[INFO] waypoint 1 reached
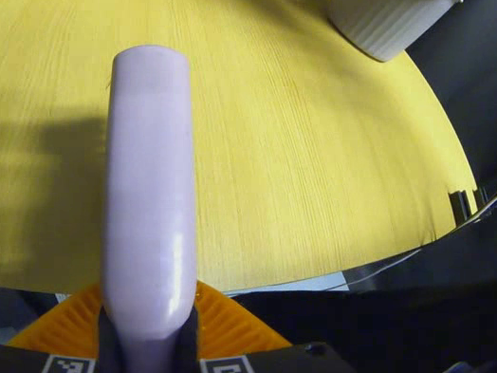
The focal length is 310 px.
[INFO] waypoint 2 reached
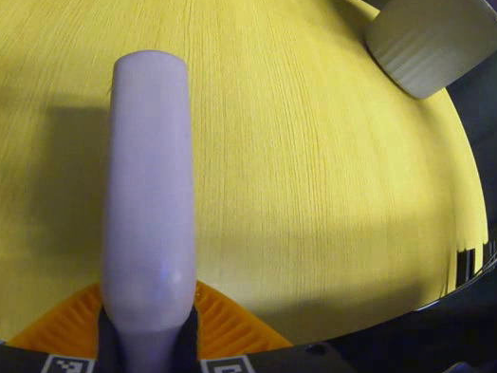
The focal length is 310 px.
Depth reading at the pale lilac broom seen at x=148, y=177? about 0.111 m
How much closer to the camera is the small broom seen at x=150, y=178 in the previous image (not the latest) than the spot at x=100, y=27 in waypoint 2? 0.139 m
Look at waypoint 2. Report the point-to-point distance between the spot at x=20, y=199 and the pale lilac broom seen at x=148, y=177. about 0.140 m
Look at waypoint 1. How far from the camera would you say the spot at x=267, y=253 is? about 0.258 m
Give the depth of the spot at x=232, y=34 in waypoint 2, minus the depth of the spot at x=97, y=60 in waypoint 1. 0.091 m
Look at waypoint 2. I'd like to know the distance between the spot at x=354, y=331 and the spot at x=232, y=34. about 0.415 m
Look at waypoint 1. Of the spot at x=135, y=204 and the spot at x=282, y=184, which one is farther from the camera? the spot at x=282, y=184
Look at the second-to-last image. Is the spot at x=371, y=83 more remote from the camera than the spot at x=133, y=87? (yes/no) yes
